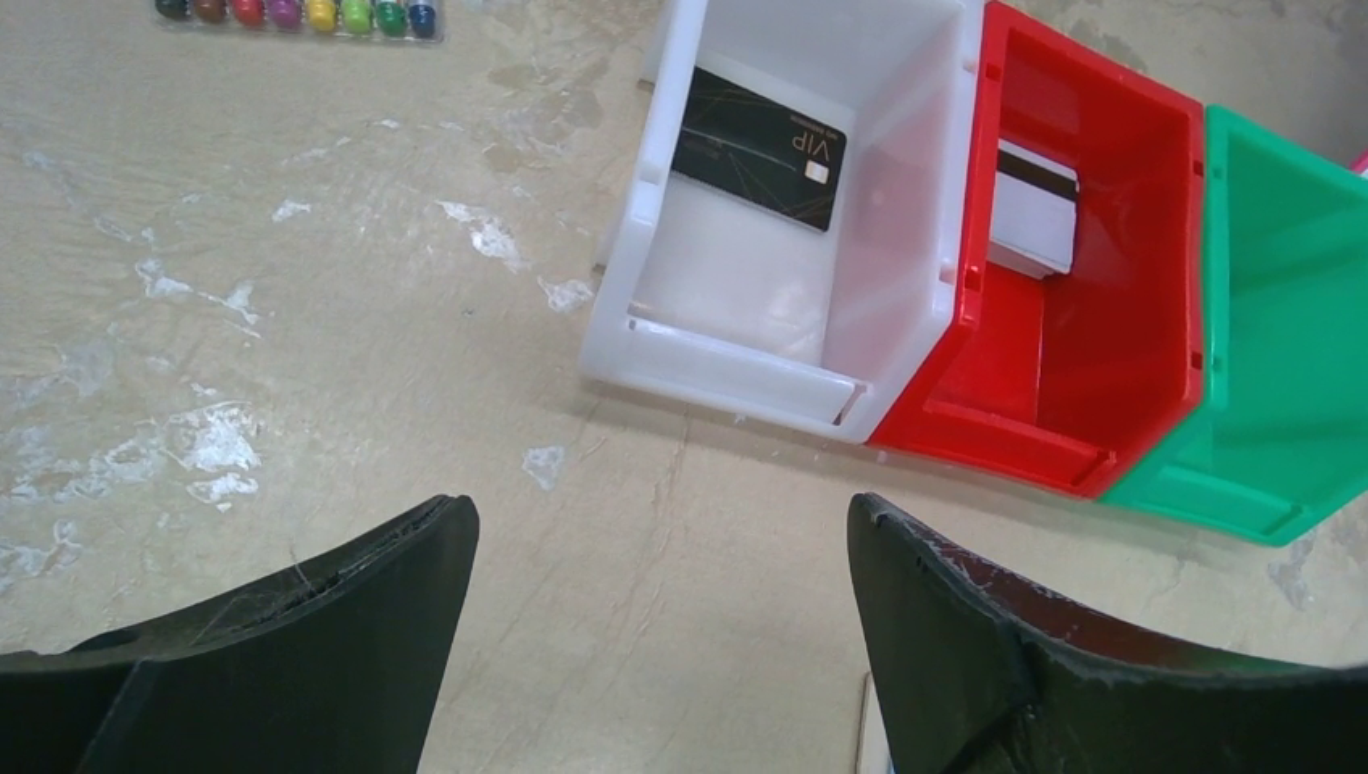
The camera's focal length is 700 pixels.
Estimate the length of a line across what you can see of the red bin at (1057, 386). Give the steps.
Real span ~ 18.2 cm
Edge pixels: (1019, 479), (1129, 71)
Span in pixels = sqrt((1129 - 1019)**2 + (479 - 71)**2) = 423 px
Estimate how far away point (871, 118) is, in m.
0.32
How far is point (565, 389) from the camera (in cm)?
27.6
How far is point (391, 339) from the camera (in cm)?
25.9
